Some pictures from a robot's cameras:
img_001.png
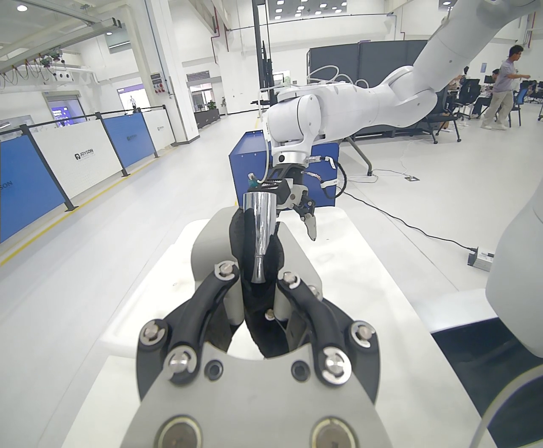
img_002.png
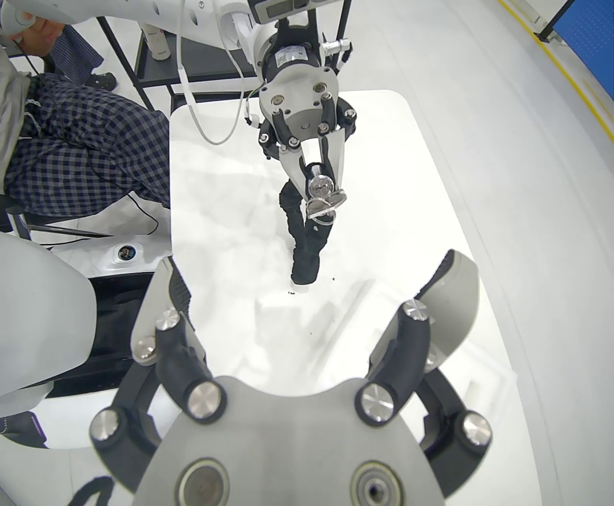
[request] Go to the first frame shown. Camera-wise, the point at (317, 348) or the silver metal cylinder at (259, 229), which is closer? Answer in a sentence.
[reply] It looks like the point at (317, 348) is nearer.
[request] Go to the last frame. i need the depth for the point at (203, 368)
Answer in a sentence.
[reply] I'd say 0.07 metres.
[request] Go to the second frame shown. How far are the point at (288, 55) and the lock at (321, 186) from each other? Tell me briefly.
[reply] Roughly 0.14 metres.
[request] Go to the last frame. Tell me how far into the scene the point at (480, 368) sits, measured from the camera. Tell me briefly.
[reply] Close to 0.38 metres.
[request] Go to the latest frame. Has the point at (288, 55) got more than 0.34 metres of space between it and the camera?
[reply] Nope
